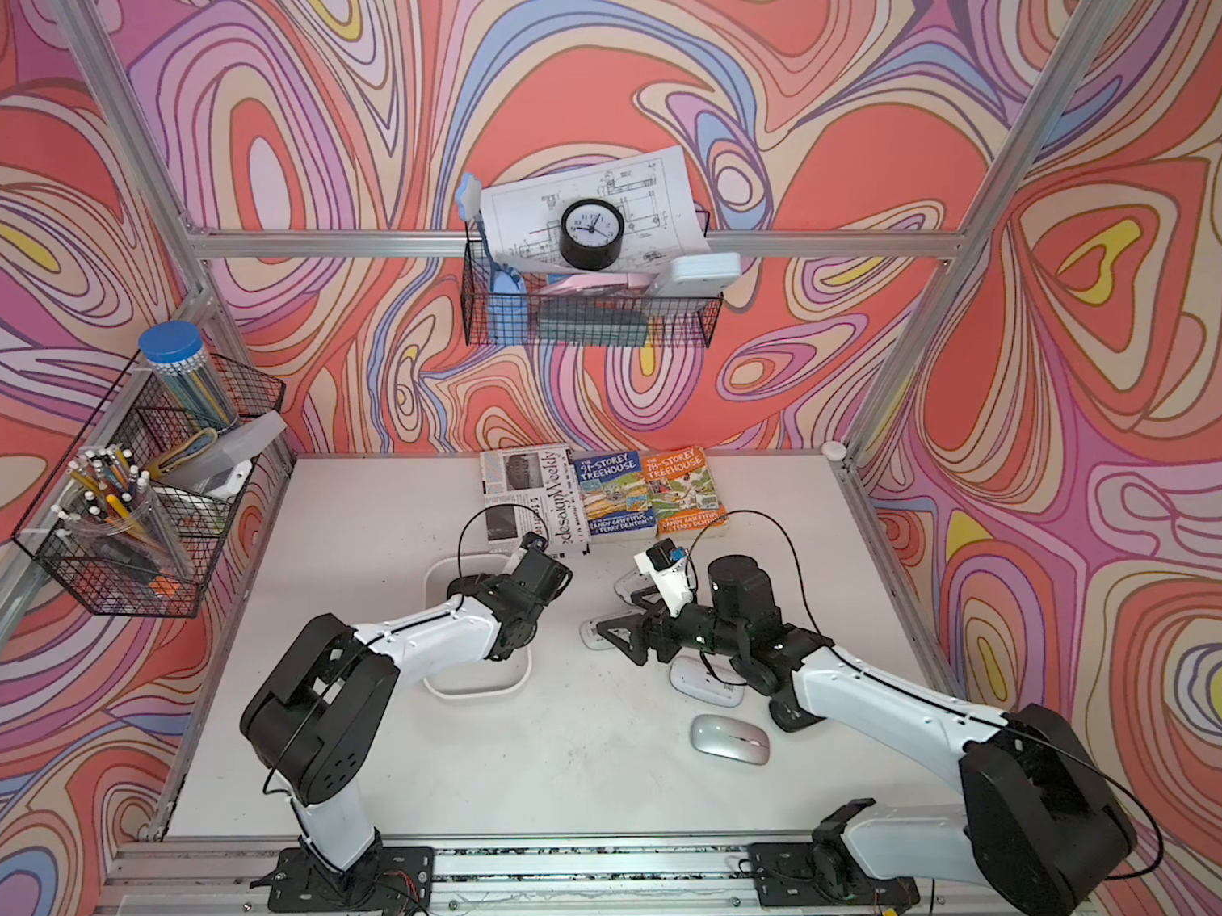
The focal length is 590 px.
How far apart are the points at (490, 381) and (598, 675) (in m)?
0.575
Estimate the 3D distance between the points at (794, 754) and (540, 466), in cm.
64.7
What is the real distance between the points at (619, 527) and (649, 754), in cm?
39.2
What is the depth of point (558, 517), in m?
1.077
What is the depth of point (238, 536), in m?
1.083
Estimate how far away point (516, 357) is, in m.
1.096
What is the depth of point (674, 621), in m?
0.746
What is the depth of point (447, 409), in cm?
118.0
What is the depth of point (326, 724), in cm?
46.8
